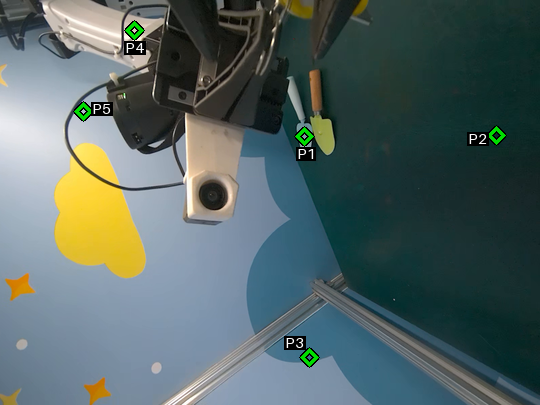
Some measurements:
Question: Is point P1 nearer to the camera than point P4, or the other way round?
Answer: point P4

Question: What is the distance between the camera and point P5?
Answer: around 56.5 cm

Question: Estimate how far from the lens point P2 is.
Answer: around 26.1 cm

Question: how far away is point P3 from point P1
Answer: around 50.8 cm

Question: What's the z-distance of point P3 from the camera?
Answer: around 58.0 cm

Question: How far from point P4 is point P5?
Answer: around 42.6 cm

